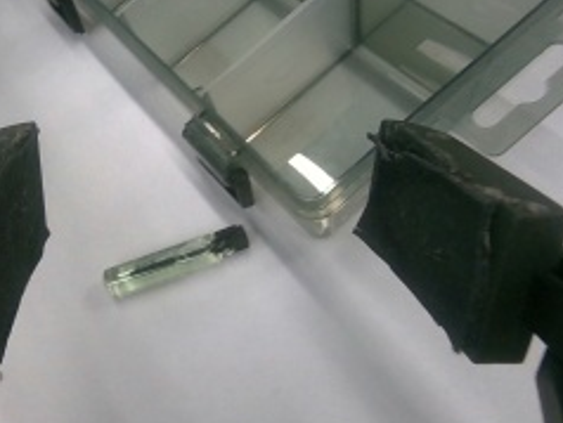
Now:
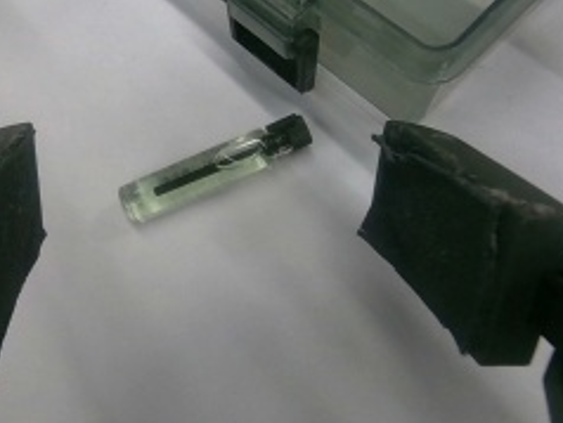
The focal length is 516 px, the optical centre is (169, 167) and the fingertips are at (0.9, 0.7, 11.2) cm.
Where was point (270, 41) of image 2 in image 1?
[215, 172]
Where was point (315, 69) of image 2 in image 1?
[252, 193]
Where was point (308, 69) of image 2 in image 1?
[245, 194]
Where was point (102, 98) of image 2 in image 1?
[100, 197]
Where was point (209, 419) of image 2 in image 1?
out of view
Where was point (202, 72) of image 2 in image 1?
[176, 183]
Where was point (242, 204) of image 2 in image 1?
[195, 290]
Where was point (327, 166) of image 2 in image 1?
[261, 266]
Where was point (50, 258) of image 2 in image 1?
[49, 321]
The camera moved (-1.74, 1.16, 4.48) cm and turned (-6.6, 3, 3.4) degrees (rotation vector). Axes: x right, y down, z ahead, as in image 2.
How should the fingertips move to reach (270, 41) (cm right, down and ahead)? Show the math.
In image 1: (215, 172)
Lens distortion: small
Corrected for the turn = (215, 172) rotated by (6.6, -3, -3.4) degrees = (186, 111)
Parallax in x = 186 - 270 = -84 px
Pixels from centre = 186 - 169 = 17 px
Depth = (focal length · move right - pixels from centre · move ahead) / parallax = (516 · (-1.74) - 17 · 4.48) / (-84) = (-897.84 - 76.16) / (-84) = -974 / (-84) = 11.6 cm
Right of the camera = (x - centre x) · depth / focal length = (270 - 169) · 11.6 / 516 = 2.3 cm
Down from the camera = (y - centre y) · depth / focal length = (41 - 167) · 11.6 / 516 = -2.8 cm
Offset = (right, down, depth) - fingertips = (2.3, -2.8, 11.6) - (0.9, 0.7, 11.2) = (1.4, -3.5, 0.4) cm
Is that point where the fingertips would close? no
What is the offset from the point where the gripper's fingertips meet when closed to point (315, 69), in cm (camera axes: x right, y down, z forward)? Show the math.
In image 1: (252, 193)
Lens distortion: small
Corrected for the turn = (252, 193) rotated by (6.6, -3, -3.4) degrees = (224, 129)
Parallax in x = 224 - 315 = -91 px
Pixels from centre = 224 - 169 = 55 px
Depth = (focal length · move right - pixels from centre · move ahead) / parallax = (516 · (-1.74) - 55 · 4.48) / (-91) = (-897.84 - 246.4) / (-91) = -1144.24 / (-91) = 12.6 cm
Right of the camera = (x - centre x) · depth / focal length = (315 - 169) · 12.6 / 516 = 3.6 cm
Down from the camera = (y - centre y) · depth / focal length = (69 - 167) · 12.6 / 516 = -2.4 cm
Offset = (right, down, depth) - fingertips = (3.6, -2.4, 12.6) - (0.9, 0.7, 11.2) = (2.7, -3.1, 1.4) cm
Is that point where the fingertips would close? no
